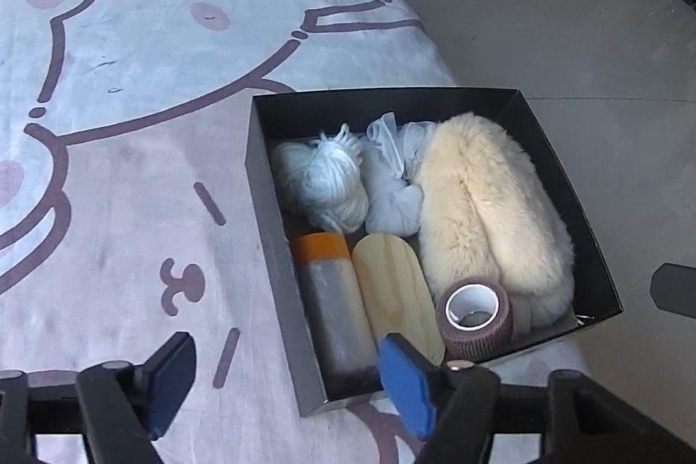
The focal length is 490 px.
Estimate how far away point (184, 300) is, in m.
0.292
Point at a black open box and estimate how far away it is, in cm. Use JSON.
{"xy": [270, 197], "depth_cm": 26.8}
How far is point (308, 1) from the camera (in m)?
0.442
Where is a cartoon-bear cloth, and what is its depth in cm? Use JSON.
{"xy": [27, 144], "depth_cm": 33.0}
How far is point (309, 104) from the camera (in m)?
0.298
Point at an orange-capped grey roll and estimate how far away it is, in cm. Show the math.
Location: (336, 301)
Endpoints: (316, 233), (357, 394)
Span in the image = √((357 − 316)² + (394 − 233)²) = 166 px
Real span ≈ 9.1 cm
Depth = focal length × real span ÷ span in the image = 490 × 9.1 ÷ 166 = 26.9 cm
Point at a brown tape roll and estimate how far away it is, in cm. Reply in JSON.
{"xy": [473, 312], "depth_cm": 25.4}
